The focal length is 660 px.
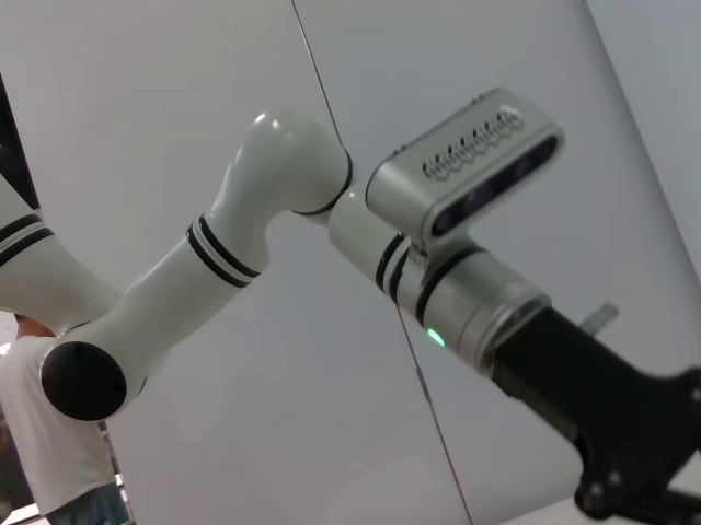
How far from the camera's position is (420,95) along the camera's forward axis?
0.886m

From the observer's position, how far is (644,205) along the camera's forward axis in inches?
34.54

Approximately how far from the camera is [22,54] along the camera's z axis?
879mm

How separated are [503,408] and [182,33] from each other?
0.648m

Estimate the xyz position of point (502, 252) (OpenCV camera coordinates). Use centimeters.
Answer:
(18.9, -1.7, 87.3)

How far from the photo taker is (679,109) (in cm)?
80.0

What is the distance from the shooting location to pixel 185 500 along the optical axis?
84.9 centimetres

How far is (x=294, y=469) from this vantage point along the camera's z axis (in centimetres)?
85.3

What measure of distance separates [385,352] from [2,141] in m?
3.019

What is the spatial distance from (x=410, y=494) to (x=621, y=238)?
0.431 metres

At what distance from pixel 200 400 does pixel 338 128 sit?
399mm

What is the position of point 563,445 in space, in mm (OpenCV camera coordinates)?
(263, 232, 856)

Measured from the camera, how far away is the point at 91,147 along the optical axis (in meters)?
0.874

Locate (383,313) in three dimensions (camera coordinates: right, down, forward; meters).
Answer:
(0.034, 0.064, 0.867)

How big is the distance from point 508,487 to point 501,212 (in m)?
0.354

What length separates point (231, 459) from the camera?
85.3 centimetres

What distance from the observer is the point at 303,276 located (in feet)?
2.849

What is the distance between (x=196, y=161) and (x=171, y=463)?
39.1cm
